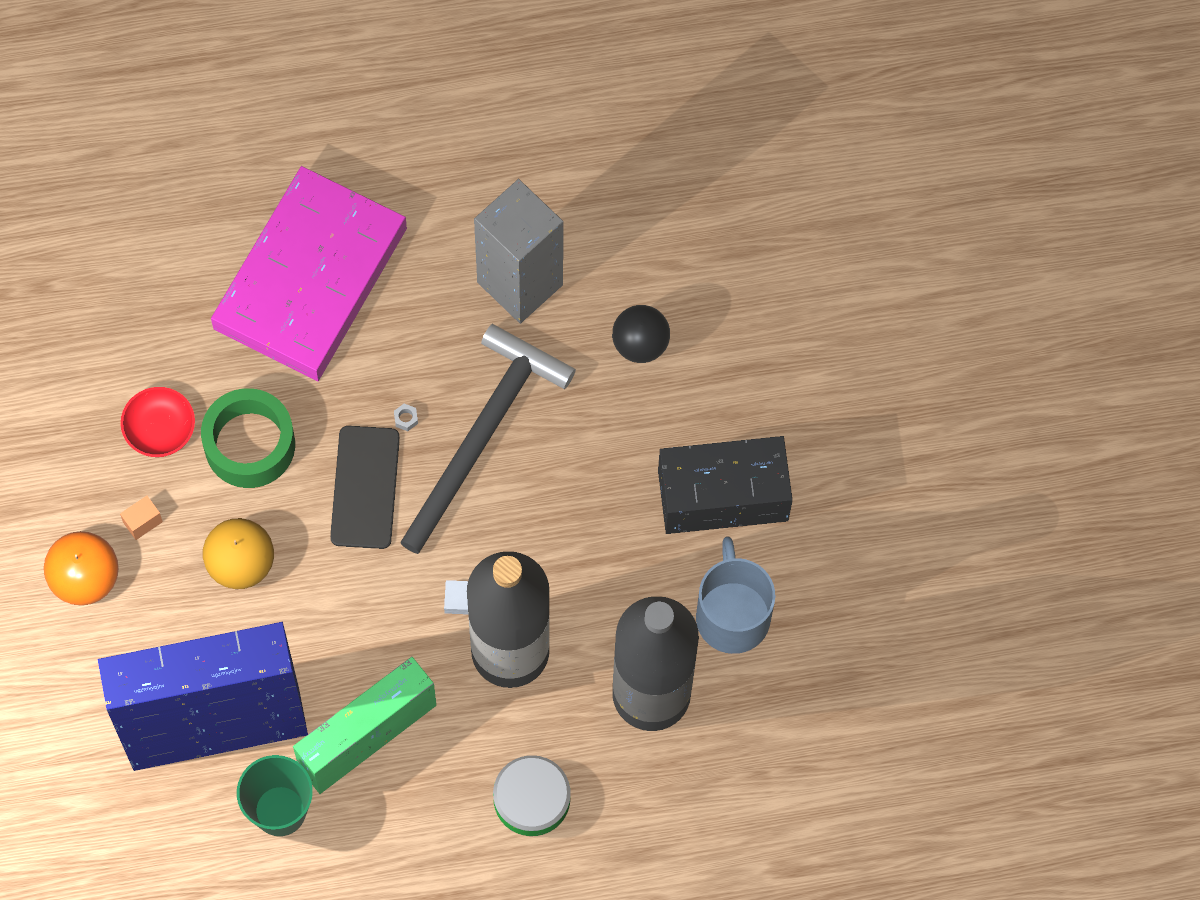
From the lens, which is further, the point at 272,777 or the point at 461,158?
the point at 461,158

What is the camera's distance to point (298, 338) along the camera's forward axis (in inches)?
167.77

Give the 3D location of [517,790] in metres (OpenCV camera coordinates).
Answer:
(-0.090, 0.373, 4.099)

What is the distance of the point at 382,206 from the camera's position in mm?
4315

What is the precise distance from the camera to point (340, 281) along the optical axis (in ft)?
14.056

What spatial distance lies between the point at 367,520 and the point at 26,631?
40.1 cm

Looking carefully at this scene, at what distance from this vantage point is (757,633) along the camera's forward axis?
4.137 metres

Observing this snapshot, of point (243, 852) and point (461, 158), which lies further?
point (461, 158)

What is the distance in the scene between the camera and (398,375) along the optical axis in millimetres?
4289

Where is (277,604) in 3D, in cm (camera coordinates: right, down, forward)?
(-36.2, 17.4, 420.0)

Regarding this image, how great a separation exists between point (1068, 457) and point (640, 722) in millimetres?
587

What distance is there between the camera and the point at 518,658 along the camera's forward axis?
406.1 cm

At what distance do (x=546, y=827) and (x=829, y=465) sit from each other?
0.537 metres

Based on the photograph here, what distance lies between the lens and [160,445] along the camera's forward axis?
425.4cm

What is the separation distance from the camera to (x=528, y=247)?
4.129 m

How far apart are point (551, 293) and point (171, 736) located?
696 millimetres
